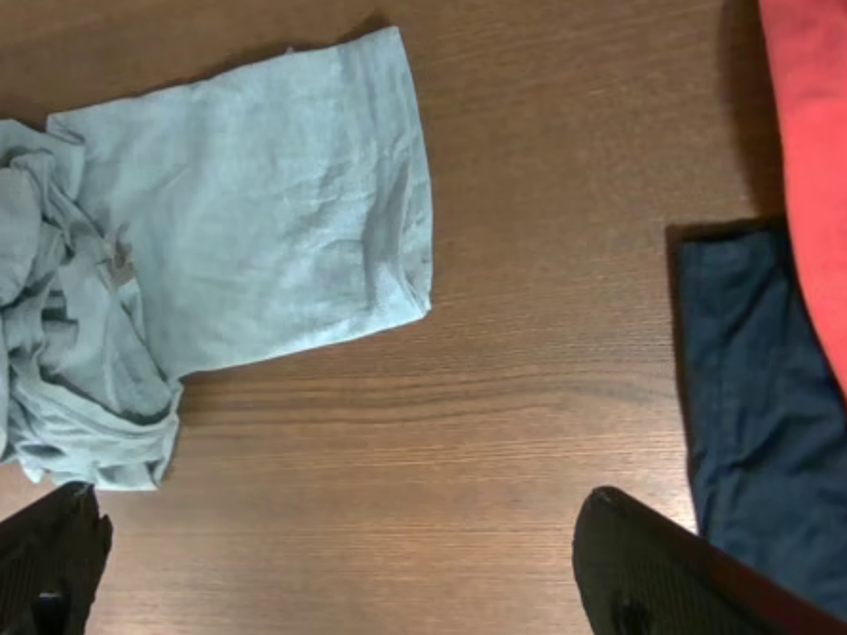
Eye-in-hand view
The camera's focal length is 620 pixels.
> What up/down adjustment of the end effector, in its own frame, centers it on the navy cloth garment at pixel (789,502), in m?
Down: 0.157 m.
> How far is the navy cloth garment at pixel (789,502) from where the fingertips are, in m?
Approx. 0.326 m.
